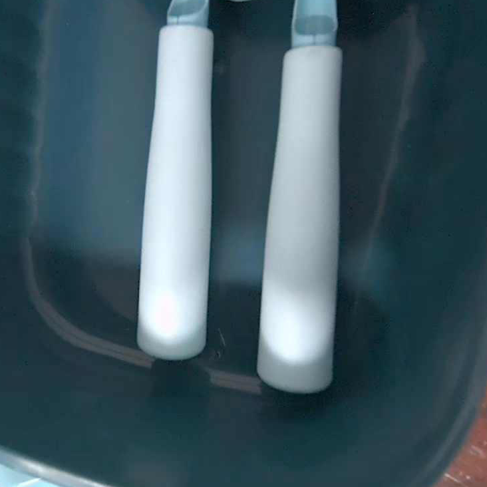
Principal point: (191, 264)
so where's the pale handle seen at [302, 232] relative to the camera? x, y, z please, in millimetres, axes x right, y down, z forward.
=> [37, -10, 142]
